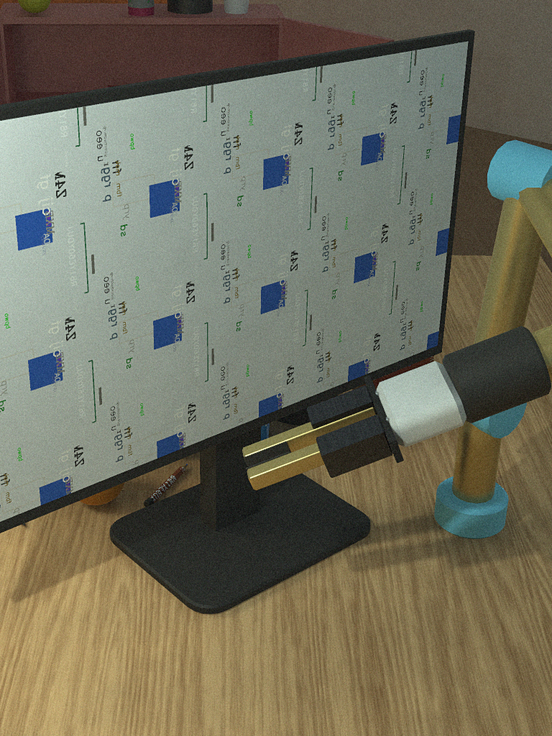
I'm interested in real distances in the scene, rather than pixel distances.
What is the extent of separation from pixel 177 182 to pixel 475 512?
0.444 metres

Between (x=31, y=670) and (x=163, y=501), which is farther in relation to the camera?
(x=163, y=501)

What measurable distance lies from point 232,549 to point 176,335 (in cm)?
23.6

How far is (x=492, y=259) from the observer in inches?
39.76

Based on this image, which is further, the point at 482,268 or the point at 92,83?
the point at 92,83

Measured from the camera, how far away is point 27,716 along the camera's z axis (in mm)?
877

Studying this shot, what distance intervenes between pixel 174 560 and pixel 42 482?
188mm

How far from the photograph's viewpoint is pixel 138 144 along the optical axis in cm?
84.4

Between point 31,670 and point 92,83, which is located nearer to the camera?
point 31,670

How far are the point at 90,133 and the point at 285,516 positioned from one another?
459mm

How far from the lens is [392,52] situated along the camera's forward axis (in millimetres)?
988

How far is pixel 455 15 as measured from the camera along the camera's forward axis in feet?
15.736

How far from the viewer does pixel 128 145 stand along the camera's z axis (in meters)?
0.839

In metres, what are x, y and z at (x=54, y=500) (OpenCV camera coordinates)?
(-0.183, 0.110, 0.921)

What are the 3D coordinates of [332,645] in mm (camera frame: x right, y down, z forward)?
(49, 238, 959)

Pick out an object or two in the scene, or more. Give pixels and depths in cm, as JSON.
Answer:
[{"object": "monitor", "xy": [220, 290], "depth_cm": 95.6}]

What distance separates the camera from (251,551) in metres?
1.057

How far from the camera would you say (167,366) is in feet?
3.109
